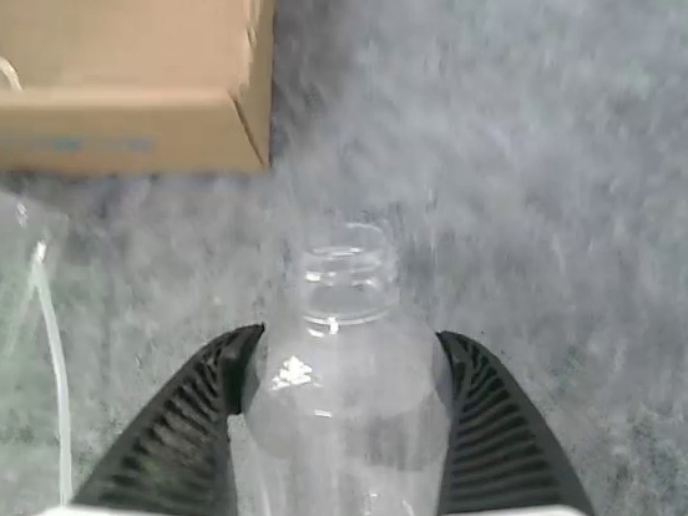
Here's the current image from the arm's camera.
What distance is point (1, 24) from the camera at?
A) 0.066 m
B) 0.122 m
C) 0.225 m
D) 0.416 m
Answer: C) 0.225 m
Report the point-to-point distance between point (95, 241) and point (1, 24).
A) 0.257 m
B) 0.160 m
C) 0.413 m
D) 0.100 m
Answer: D) 0.100 m
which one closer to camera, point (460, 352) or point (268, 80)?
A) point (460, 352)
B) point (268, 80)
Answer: A) point (460, 352)
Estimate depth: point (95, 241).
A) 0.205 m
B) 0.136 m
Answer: A) 0.205 m
